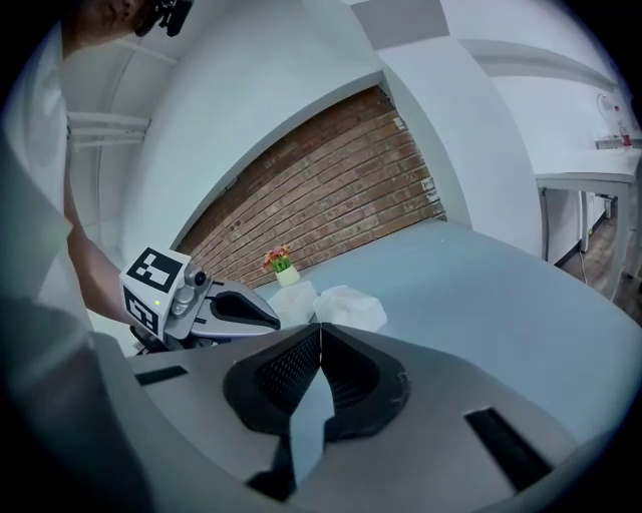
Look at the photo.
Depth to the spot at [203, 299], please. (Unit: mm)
158 millimeters.
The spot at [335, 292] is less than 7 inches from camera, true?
No.
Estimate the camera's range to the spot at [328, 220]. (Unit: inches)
29.0 inches.
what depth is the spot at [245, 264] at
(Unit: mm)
976 millimeters.
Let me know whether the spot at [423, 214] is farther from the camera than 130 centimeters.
No.
